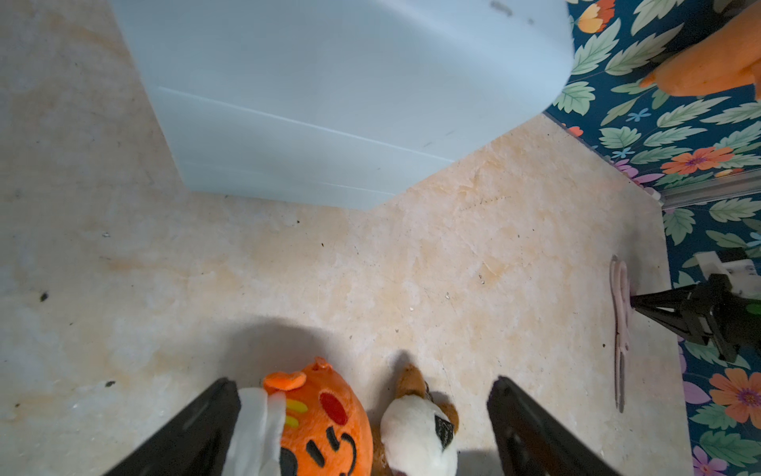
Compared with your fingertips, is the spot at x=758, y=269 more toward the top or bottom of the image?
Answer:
top
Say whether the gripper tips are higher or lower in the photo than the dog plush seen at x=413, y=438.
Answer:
higher
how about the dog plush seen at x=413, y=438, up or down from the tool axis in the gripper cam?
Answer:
down
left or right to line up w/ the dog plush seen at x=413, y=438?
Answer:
right
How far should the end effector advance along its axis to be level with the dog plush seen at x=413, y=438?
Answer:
0.045 metres
